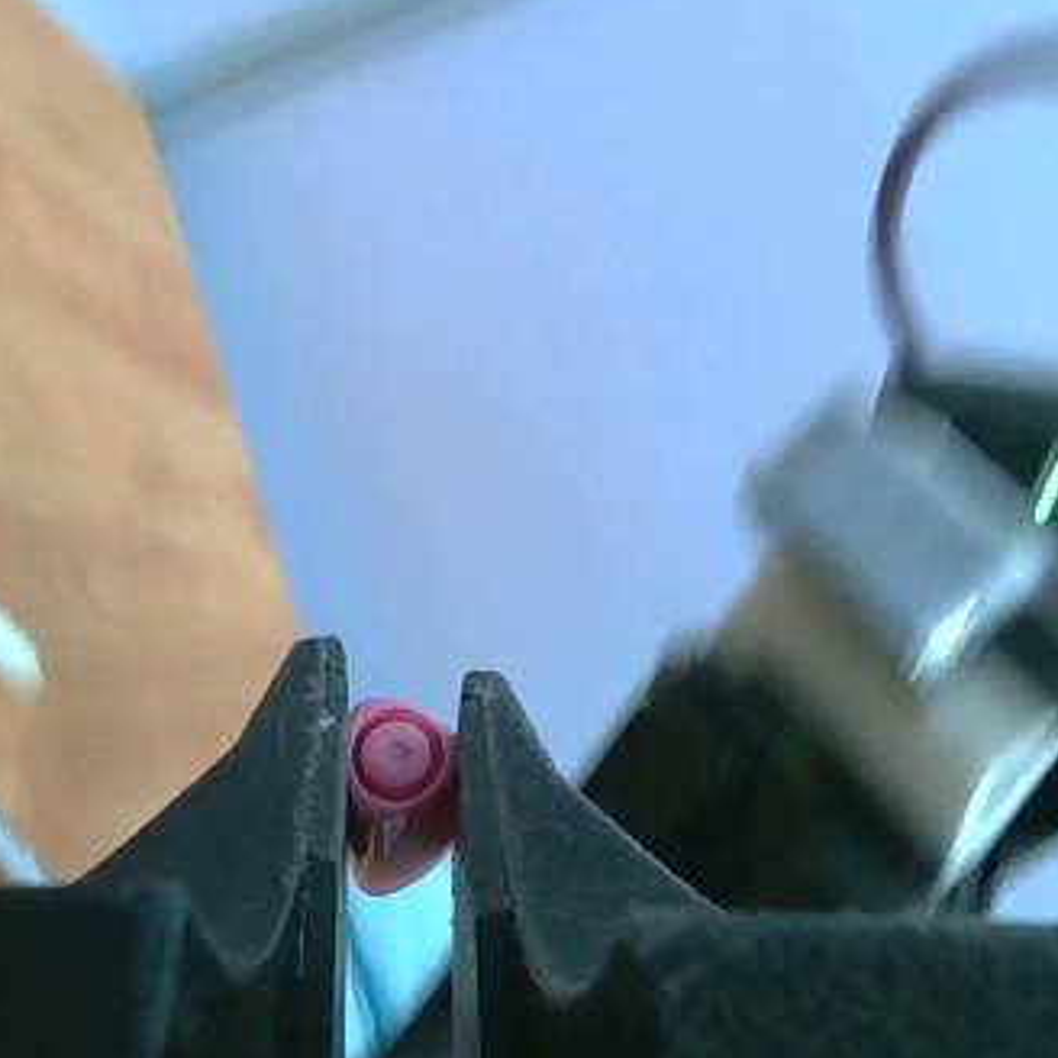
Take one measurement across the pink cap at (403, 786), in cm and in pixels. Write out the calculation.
True size ≈ 1.9 cm
Edges: (403, 704), (403, 885)
Size in the image = 885 − 704 = 181 px
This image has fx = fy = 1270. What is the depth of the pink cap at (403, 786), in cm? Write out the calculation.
Distance from the camera = focal length × true size / size in the image = 1270 × 1.9 / 181 = 13.3 cm
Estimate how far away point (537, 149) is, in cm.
79.5
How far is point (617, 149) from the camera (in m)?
0.785
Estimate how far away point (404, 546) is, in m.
0.791
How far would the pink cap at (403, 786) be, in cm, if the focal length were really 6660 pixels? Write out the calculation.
Distance from the camera = focal length × true size / size in the image = 6660 × 1.9 / 181 = 69.9 cm
